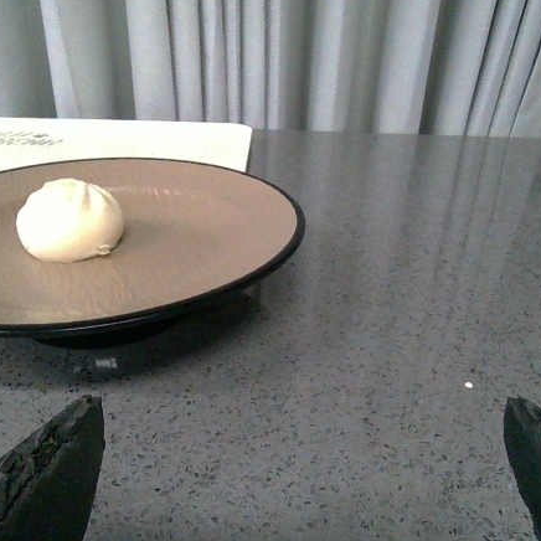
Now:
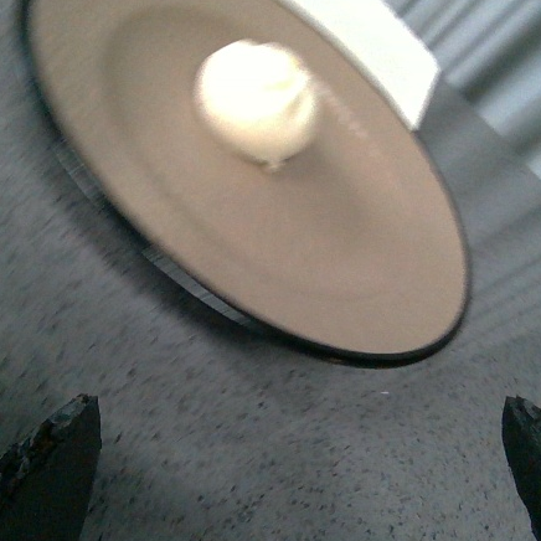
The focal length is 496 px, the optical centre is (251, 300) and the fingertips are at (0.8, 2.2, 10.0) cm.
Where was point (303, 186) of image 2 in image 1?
[147, 249]
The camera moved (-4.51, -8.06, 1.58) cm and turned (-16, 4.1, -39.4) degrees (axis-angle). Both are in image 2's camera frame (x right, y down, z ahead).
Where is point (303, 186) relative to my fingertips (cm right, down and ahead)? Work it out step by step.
In image 1: (147, 249)
Lens distortion: small
Without the rotation = (147, 249) rotated by (16, -4.1, 39.4) degrees = (213, 35)
Shift in y = 35 − 186 = -151 px
Pixels from centre = 35 − 300 = -265 px
Depth = (focal length × move down − pixels from centre × move ahead) ÷ shift = (496 × (-8.06) − (-265) × 1.58) ÷ (-151) = (-3997.76 − (-418.7)) ÷ (-151) = -3579.06 ÷ (-151) = 23.7 cm
Right of the camera = (x − centre x) × depth ÷ focal length = (303 − 251) × 23.7 ÷ 496 = 2.5 cm
Down from the camera = (y − centre y) × depth ÷ focal length = (186 − 300) × 23.7 ÷ 496 = -5.4 cm
Offset = (right, down, depth) − fingertips = (2.5, -5.4, 23.7) − (0.8, 2.2, 10.0) = (1.7, -7.6, 13.7) cm
Is that point where the fingertips would close? no
